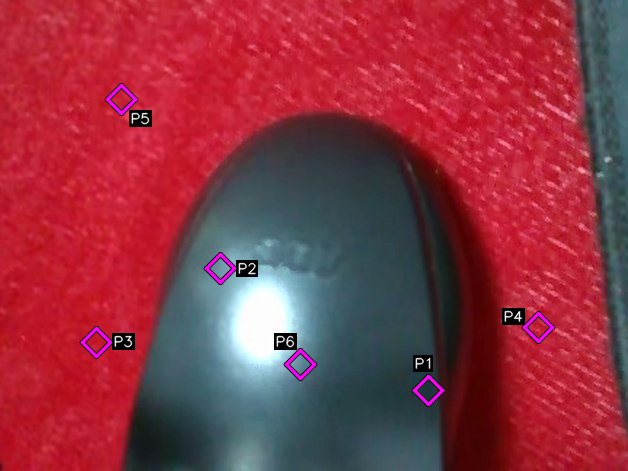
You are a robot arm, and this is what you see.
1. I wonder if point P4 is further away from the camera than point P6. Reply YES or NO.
YES
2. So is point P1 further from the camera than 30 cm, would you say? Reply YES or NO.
NO
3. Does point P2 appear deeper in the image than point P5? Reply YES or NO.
NO
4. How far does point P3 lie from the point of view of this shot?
17.6 cm
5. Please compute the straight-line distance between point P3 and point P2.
4.9 cm
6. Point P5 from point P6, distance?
6.3 cm
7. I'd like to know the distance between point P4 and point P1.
3.5 cm
